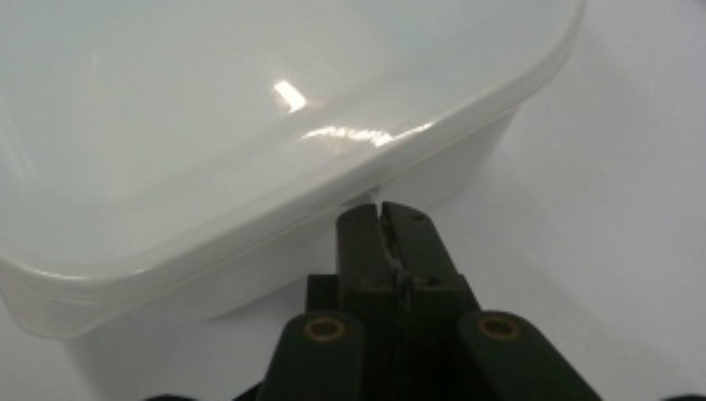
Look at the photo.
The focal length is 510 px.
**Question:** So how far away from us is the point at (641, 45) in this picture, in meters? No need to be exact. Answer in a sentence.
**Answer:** The distance between the lens and the point at (641, 45) is 0.17 m.

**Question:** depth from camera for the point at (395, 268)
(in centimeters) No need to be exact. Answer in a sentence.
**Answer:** The distance between the lens and the point at (395, 268) is 8 cm.

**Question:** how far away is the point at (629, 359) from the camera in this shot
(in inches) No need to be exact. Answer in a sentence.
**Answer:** The distance between the lens and the point at (629, 359) is 5 in.

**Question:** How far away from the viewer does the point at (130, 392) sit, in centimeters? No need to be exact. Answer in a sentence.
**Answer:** The point at (130, 392) sits 14 cm from the camera.

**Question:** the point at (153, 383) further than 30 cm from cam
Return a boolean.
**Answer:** False

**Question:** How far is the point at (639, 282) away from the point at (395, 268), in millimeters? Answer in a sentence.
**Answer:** The point at (395, 268) lies at a distance from the point at (639, 282) of about 95 mm.

